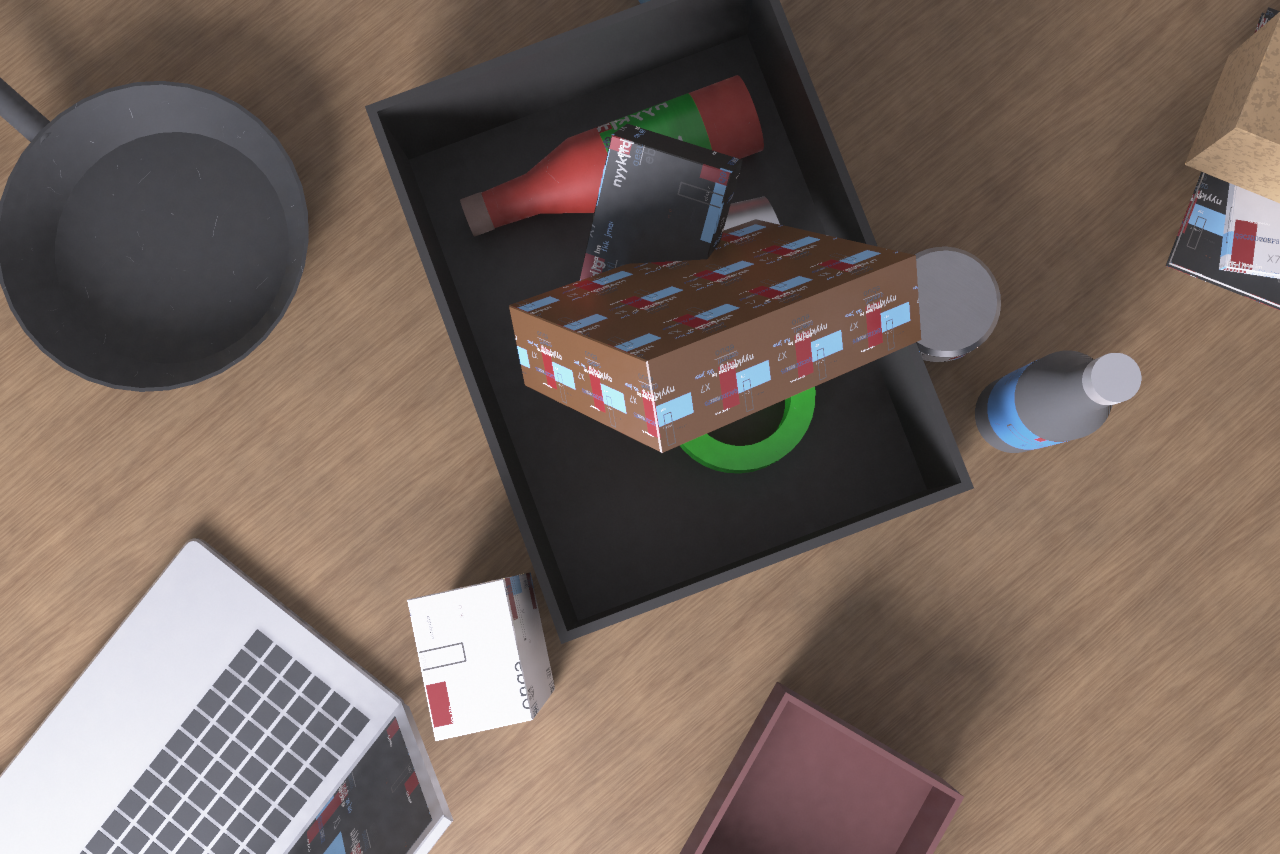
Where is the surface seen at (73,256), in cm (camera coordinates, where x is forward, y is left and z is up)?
(103.6, 44.7, 13.5)

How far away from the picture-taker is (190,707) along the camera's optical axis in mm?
996

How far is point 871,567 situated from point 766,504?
0.094 meters

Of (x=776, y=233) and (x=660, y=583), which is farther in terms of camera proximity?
(x=660, y=583)

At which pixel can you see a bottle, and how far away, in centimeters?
[584, 155], 97.6 centimeters

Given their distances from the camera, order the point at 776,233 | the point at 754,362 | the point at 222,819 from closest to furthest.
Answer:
the point at 754,362 < the point at 776,233 < the point at 222,819

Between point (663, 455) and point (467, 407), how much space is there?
6.21 inches

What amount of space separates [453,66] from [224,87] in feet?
0.605

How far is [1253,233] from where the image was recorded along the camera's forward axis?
1.002m

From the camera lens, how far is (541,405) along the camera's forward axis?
3.348 ft

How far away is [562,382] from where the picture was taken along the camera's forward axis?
2.742 ft

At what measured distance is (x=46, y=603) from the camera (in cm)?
101.7

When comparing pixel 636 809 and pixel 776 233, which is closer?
pixel 776 233

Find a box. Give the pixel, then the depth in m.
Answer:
(716, 330), 0.763 m

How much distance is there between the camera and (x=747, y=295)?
81.1cm

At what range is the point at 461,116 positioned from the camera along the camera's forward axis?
99.1 centimetres

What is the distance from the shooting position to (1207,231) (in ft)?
3.330

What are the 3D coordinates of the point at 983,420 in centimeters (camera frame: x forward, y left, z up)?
(99.2, -26.0, 0.5)

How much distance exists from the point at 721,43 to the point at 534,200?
0.204 meters
